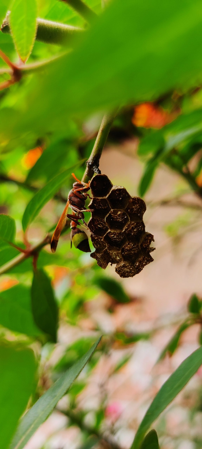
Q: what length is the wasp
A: 1.9 cm.
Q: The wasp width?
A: 0.6 cm.
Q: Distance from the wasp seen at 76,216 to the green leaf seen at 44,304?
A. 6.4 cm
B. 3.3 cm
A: B.
